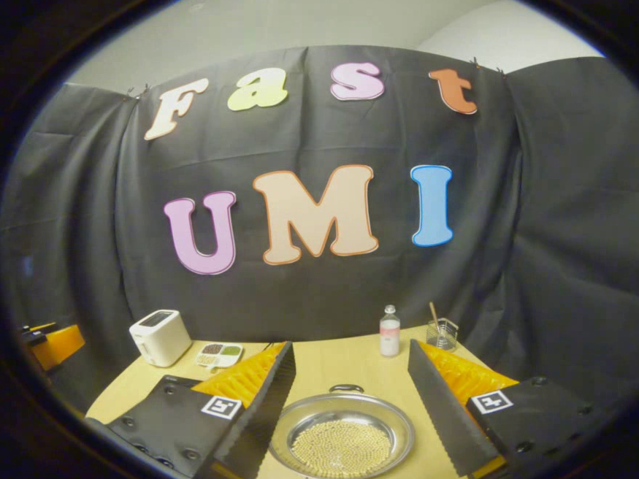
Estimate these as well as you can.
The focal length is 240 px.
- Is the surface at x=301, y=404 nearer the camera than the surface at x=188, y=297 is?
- Yes
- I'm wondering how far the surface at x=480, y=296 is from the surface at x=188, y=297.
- 1.125 m
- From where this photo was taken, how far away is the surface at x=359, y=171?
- 0.723 m
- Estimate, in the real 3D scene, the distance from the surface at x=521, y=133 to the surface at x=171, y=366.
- 1.658 m
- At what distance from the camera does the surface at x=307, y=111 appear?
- 0.697 m
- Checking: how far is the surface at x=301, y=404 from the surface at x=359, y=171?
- 0.745 m
